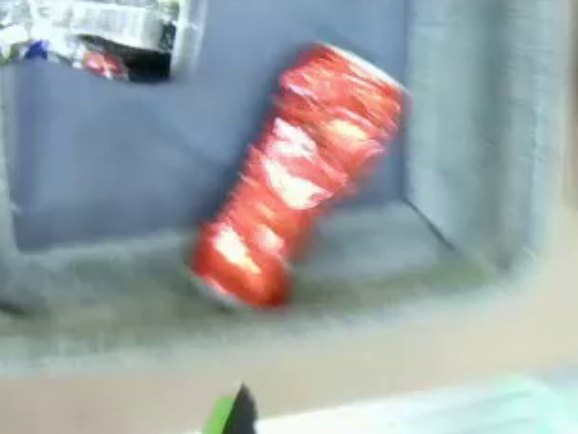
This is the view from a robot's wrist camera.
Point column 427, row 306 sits 30.4 cm from the camera.
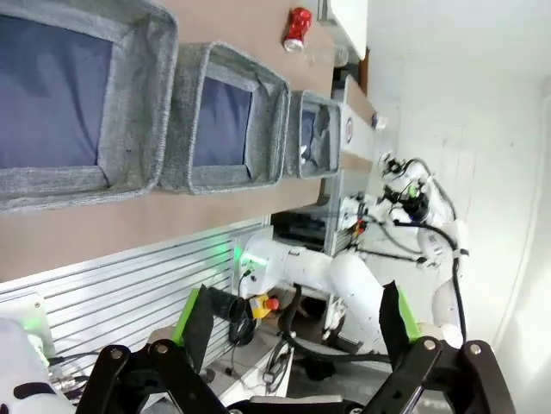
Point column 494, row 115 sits 266.2 cm from the camera.
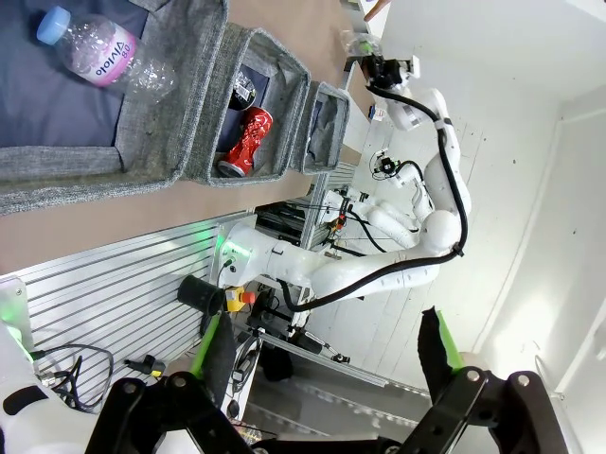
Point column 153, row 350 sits 81.1 cm from the camera.
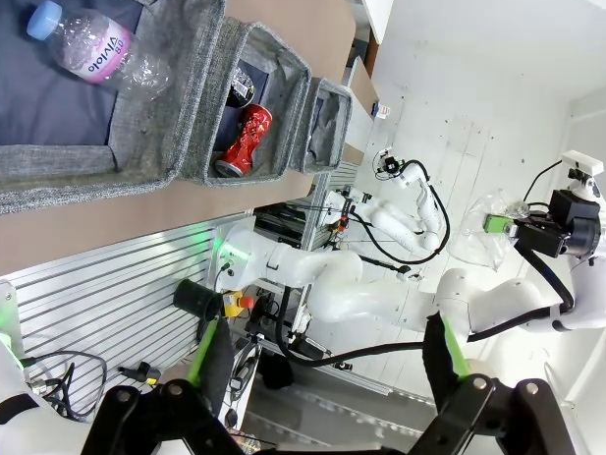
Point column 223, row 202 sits 65.0 cm from the camera.
